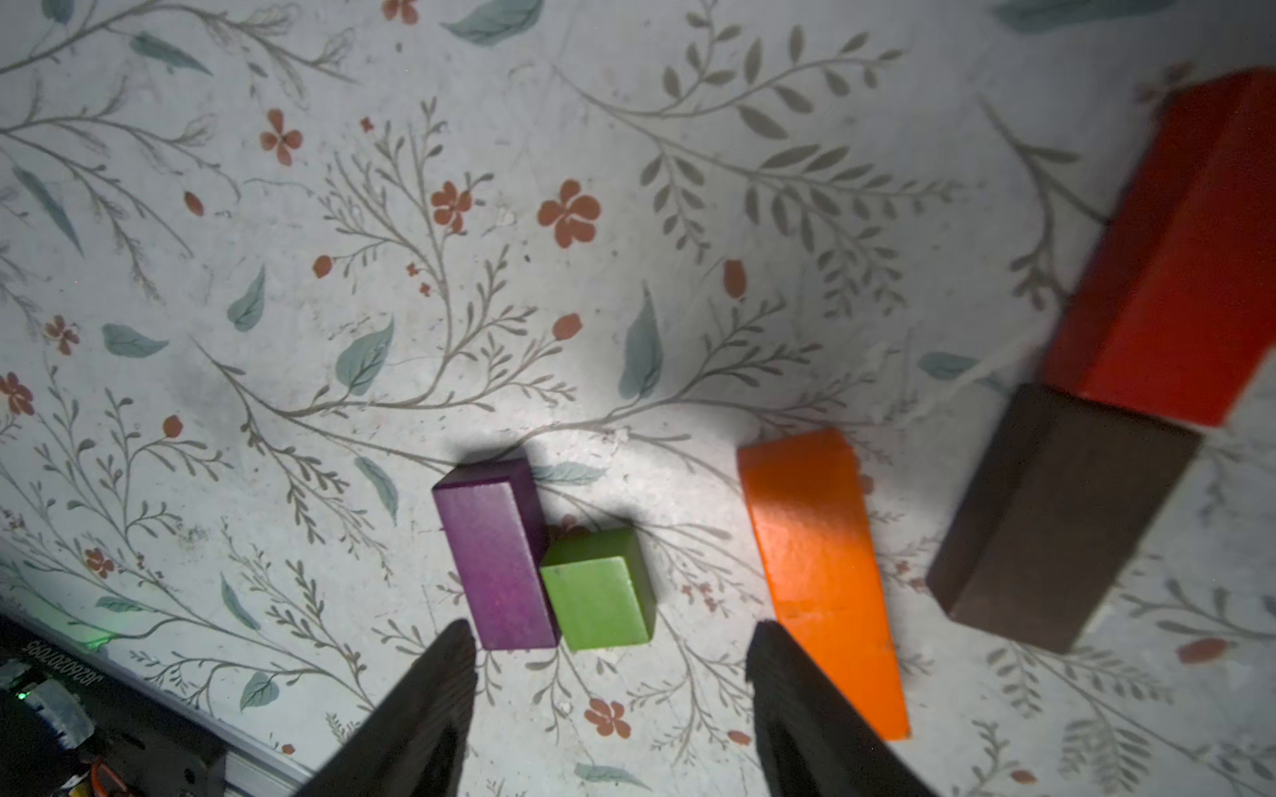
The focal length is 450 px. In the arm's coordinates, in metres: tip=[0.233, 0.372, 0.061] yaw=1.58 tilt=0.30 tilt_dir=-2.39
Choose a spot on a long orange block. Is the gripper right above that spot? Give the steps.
Long orange block: at (799, 474)
Going straight down, the gripper lands at: (655, 519)
Offset right in the picture ≈ 0.039 m
Offset up in the picture ≈ 0.025 m
Picture right, in the arm's axes = (cos(yaw), sin(yaw)) = (cos(1.58), sin(1.58)) = (-0.009, 1.000)
Picture up, in the arm's axes = (-sin(yaw), cos(yaw)) = (-1.000, -0.009)
Move = offset right × picture right + offset up × picture up = 0.039 × (-0.009, 1.000) + 0.025 × (-1.000, -0.009) = (-0.025, 0.039) m
Goal = tip + move = (0.233, 0.372) + (-0.025, 0.039) = (0.208, 0.411) m
Length of the move = √((-0.025)² + 0.039²) = 0.046 m
Lined up (within 0.02 m)? 0.046 ≥ 0.02, so no
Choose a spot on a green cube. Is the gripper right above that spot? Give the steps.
Green cube: at (595, 576)
Going straight down, the gripper lands at: (655, 519)
Offset right in the picture ≈ -0.015 m
Offset up in the picture ≈ -0.013 m
Picture right, in the arm's axes = (cos(yaw), sin(yaw)) = (cos(1.58), sin(1.58)) = (-0.009, 1.000)
Picture up, in the arm's axes = (-sin(yaw), cos(yaw)) = (-1.000, -0.009)
Move = offset right × picture right + offset up × picture up = -0.015 × (-0.009, 1.000) + (-0.013) × (-1.000, -0.009) = (0.013, -0.015) m
Goal = tip + move = (0.233, 0.372) + (0.013, -0.015) = (0.246, 0.357) m
Length of the move = √(0.013² + (-0.015)²) = 0.01985 m
Lined up (within 0.02 m)? 0.01985 < 0.02, so yes
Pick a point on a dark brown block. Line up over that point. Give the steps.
Dark brown block: at (1083, 466)
Going straight down, the gripper lands at: (655, 519)
Offset right in the picture ≈ 0.101 m
Offset up in the picture ≈ 0.032 m
Picture right, in the arm's axes = (cos(yaw), sin(yaw)) = (cos(1.58), sin(1.58)) = (-0.009, 1.000)
Picture up, in the arm's axes = (-sin(yaw), cos(yaw)) = (-1.000, -0.009)
Move = offset right × picture right + offset up × picture up = 0.101 × (-0.009, 1.000) + 0.032 × (-1.000, -0.009) = (-0.033, 0.101) m
Goal = tip + move = (0.233, 0.372) + (-0.033, 0.101) = (0.200, 0.473) m
Length of the move = √((-0.033)² + 0.101²) = 0.106 m
Already lined up (within 0.02 m)? 0.106 ≥ 0.02, so no
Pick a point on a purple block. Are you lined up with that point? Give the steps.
Purple block: at (485, 496)
Going straight down, the gripper lands at: (655, 519)
Offset right in the picture ≈ -0.050 m
Offset up in the picture ≈ 0.009 m
Picture right, in the arm's axes = (cos(yaw), sin(yaw)) = (cos(1.58), sin(1.58)) = (-0.009, 1.000)
Picture up, in the arm's axes = (-sin(yaw), cos(yaw)) = (-1.000, -0.009)
Move = offset right × picture right + offset up × picture up = -0.050 × (-0.009, 1.000) + 0.009 × (-1.000, -0.009) = (-0.009, -0.050) m
Goal = tip + move = (0.233, 0.372) + (-0.009, -0.050) = (0.224, 0.322) m
Length of the move = √((-0.009)² + (-0.050)²) = 0.051 m
Lined up (within 0.02 m)? 0.051 ≥ 0.02, so no
